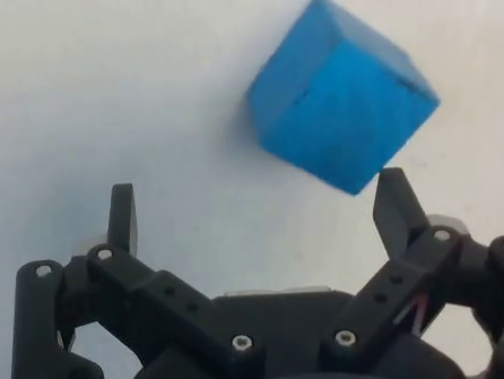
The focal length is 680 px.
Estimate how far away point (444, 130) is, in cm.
31.9
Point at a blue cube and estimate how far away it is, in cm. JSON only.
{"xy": [342, 95], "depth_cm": 24.8}
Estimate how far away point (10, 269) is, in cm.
36.7
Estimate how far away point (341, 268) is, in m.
0.370
